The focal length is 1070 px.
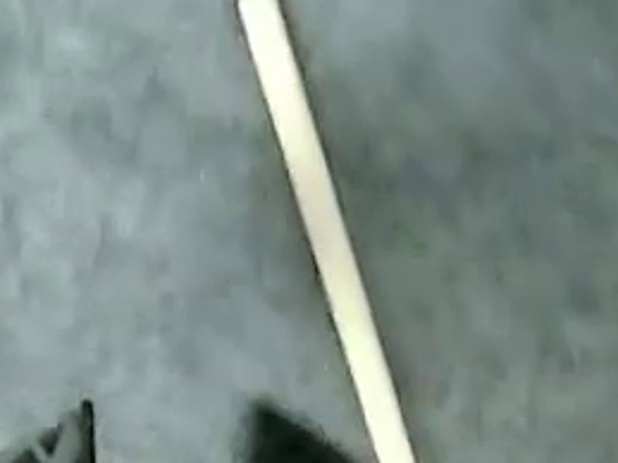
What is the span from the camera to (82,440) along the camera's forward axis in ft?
0.397

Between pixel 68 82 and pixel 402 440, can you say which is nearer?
pixel 68 82

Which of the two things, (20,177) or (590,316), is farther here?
(590,316)

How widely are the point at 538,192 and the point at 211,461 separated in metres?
0.069

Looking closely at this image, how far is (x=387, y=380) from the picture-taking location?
17.8cm

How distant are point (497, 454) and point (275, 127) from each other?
69 millimetres

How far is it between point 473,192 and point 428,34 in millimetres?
26

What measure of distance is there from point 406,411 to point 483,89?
0.054 m

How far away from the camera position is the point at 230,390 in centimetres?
17.7

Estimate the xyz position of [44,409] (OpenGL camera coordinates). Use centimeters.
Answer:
(-4.4, -2.9, -17.3)

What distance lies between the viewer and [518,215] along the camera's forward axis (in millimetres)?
177

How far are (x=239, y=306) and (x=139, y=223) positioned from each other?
21mm

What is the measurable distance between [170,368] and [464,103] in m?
0.062

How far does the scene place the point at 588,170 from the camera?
177mm

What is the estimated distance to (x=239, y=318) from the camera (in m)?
0.174

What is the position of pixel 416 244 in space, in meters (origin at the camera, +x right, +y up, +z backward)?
(0.017, -0.002, -0.175)

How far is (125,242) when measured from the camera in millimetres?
168

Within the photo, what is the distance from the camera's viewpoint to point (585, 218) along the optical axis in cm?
17.9

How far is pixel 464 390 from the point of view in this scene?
18.3cm

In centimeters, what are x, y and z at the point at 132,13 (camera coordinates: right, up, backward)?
(-2.6, 3.2, -15.9)
